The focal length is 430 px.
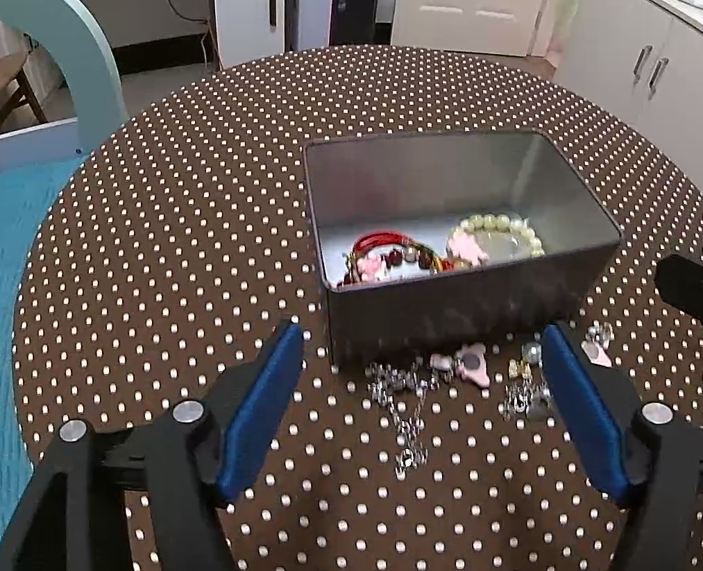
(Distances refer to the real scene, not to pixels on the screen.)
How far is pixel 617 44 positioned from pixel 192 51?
1973 millimetres

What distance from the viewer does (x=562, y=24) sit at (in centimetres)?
193.1

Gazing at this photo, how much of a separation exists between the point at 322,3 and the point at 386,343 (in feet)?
5.53

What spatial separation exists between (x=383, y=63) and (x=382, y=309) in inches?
13.56

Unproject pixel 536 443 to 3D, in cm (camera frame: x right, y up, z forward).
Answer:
(8.6, -8.1, 18.6)

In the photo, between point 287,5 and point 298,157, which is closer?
point 298,157

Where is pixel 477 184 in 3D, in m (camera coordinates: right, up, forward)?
(0.079, 0.063, 0.256)

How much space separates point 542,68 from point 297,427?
2497 millimetres

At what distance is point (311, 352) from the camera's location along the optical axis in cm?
21.8

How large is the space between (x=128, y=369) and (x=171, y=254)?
0.08 metres

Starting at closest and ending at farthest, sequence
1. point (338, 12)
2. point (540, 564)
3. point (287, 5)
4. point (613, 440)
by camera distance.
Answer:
point (613, 440), point (540, 564), point (287, 5), point (338, 12)

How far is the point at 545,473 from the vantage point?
176 millimetres

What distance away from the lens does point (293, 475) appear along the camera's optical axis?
0.590 ft

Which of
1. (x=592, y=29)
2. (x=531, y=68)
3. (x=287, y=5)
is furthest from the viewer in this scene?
(x=531, y=68)

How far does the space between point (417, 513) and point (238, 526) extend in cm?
7.9

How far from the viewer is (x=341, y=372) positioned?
0.21 m

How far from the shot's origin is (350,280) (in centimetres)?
23.1

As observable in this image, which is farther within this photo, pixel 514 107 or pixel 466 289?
pixel 514 107

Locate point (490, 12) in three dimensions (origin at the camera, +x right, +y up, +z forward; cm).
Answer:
(71.2, 145.1, 185.0)

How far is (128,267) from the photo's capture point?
0.802 feet

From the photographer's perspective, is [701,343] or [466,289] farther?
[701,343]

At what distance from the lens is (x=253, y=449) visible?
0.273ft

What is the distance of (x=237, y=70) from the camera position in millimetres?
399
